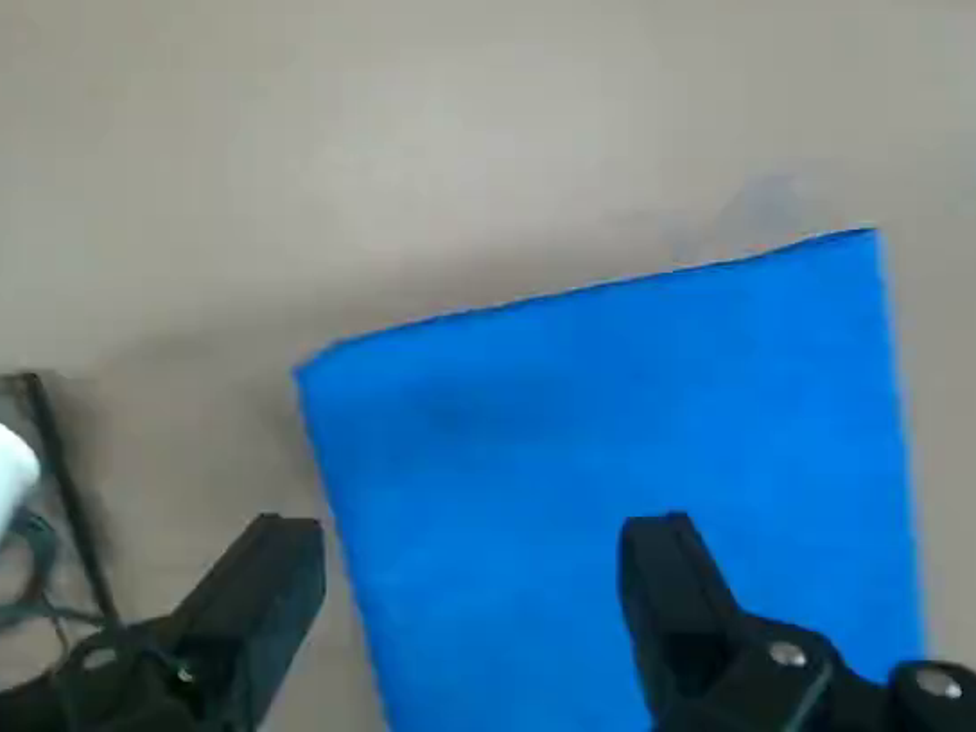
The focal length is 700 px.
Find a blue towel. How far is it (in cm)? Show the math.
Position in the image: (492, 444)
Edge pixels: (349, 564), (902, 448)
Size in the image = √((902 − 349)² + (564 − 448)²) = 565 px
True size ≈ 37.5 cm
Depth = focal length × true size / size in the image = 700 × 37.5 / 565 = 46.5 cm
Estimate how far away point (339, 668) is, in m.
0.459
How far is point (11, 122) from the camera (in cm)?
39.4
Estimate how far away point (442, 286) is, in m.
0.430
